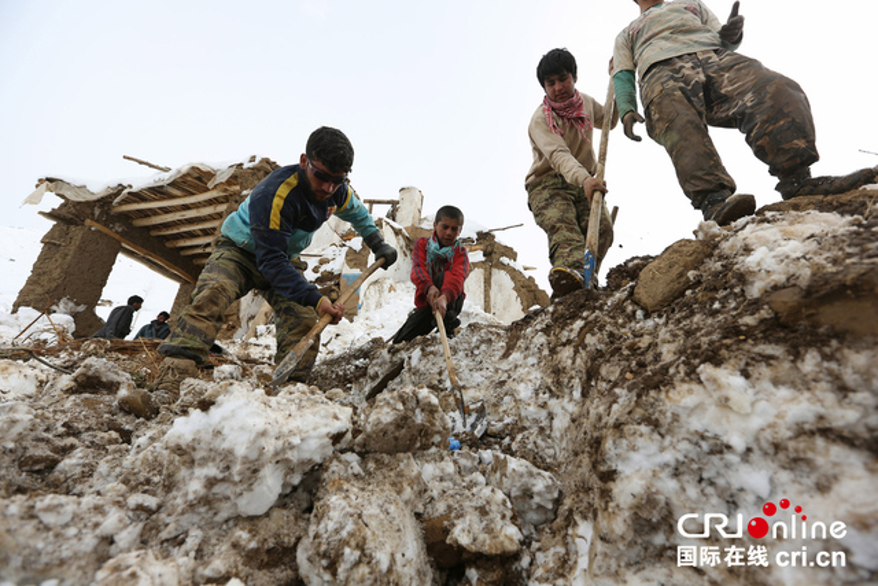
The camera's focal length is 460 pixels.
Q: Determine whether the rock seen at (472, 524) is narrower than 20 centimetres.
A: no
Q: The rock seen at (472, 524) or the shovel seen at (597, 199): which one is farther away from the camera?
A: the shovel
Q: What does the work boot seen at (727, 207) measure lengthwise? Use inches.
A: 9.7 inches
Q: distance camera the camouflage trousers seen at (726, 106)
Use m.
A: 2.542 metres
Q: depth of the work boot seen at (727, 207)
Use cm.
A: 207.3 centimetres
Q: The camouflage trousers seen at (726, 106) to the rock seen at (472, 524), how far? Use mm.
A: 2559 millimetres
